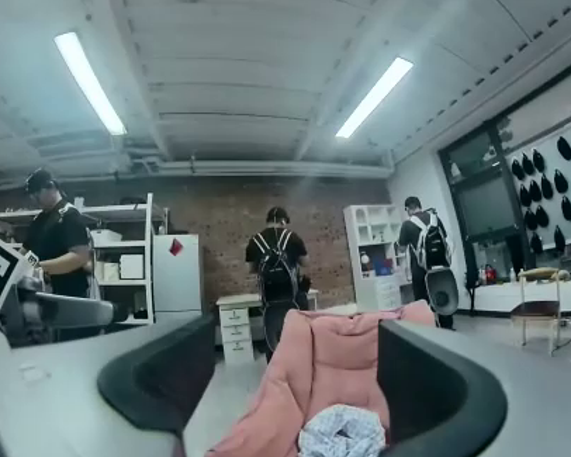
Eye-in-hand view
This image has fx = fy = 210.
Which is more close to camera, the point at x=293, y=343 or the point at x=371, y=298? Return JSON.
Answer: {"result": "point at x=293, y=343"}
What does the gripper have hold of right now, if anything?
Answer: Nothing, its jaws look empty.
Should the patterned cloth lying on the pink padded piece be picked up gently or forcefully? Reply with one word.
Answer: Gently
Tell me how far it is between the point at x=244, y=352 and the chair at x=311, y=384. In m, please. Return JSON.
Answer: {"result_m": 1.79}
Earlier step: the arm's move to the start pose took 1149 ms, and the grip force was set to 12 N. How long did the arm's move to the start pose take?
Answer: The move to the start pose took 1149 ms.
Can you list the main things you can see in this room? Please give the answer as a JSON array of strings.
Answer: ["pink padded seat or cushion", "patterned cloth", "people wearing backpack-like gear", "white shelves", "white drawer unit", "wooden chair", "brick wall", "ceiling lights", "dark items hanging on a wall panel"]
